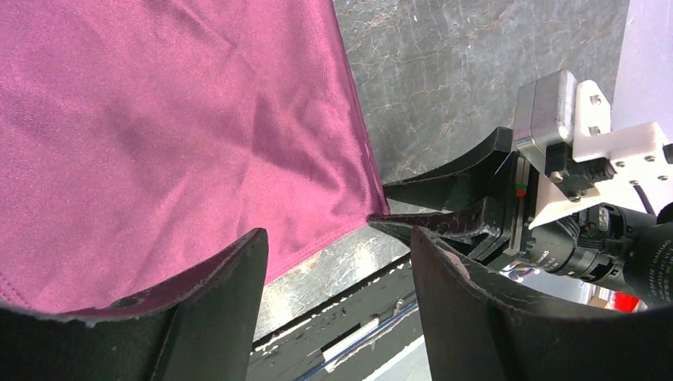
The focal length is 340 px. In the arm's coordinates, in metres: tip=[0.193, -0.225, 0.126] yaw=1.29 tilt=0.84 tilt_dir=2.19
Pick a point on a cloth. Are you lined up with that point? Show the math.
Cloth: at (183, 138)
Where the gripper would land if lowered straight down: (245, 183)
Gap right in the picture: about -0.037 m
Gap up in the picture: about 0.035 m
Picture right, in the arm's axes = (cos(yaw), sin(yaw)) = (cos(1.29), sin(1.29)) = (0.277, 0.961)
Picture up, in the arm's axes = (-sin(yaw), cos(yaw)) = (-0.961, 0.277)
Move = gap right * picture right + gap up * picture up = -0.037 * (0.277, 0.961) + 0.035 * (-0.961, 0.277) = (-0.044, -0.026) m
New position = tip + move = (0.193, -0.225) + (-0.044, -0.026) = (0.149, -0.251) m
Length of the move = sqrt((-0.044)^2 + (-0.026)^2) = 0.051 m
Lined up (within 0.02 m)? 0.051 >= 0.02, so no
